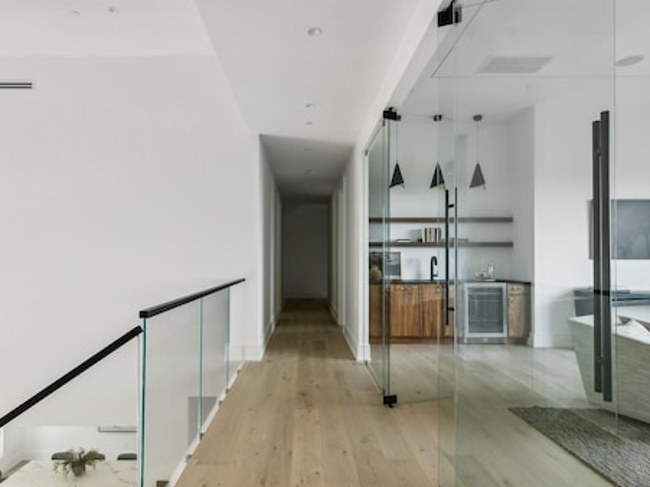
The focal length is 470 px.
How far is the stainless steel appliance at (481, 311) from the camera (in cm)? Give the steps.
Edges: (483, 282), (483, 340)
Real size ≈ 25.3 cm
Size in the image = 340 − 282 = 58 px
Depth = focal length × real size / size in the image = 470 × 25.3 / 58 = 205.0 cm
